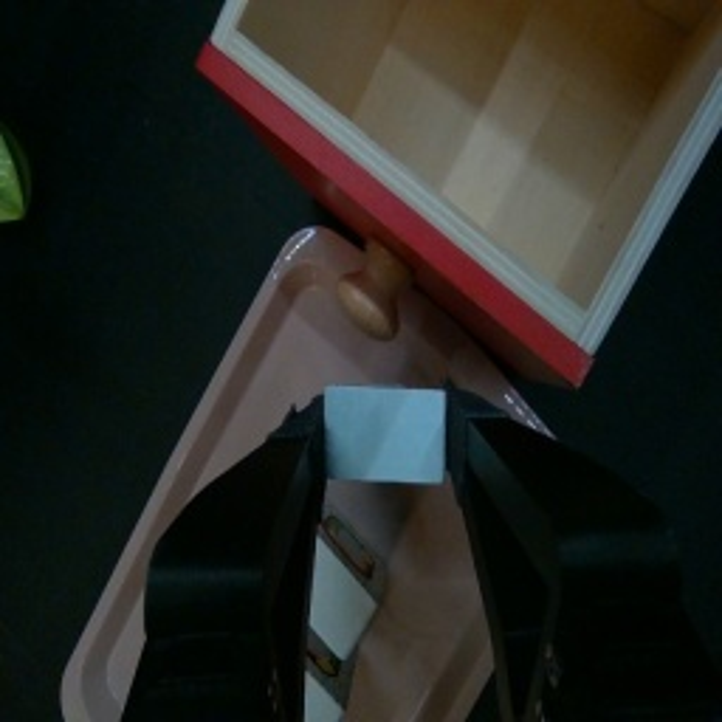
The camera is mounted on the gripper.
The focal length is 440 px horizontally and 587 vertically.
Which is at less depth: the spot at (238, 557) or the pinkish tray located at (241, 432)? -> That's the spot at (238, 557).
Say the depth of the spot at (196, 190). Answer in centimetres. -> It's roughly 21.1 centimetres from the lens.
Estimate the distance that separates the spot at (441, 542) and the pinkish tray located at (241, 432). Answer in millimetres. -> Estimated: 95 millimetres.
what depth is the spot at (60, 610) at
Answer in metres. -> Depth: 0.212 metres.
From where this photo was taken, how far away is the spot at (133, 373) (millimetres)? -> It's 211 millimetres away.
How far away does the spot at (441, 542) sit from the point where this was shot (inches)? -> 7.3 inches or so.
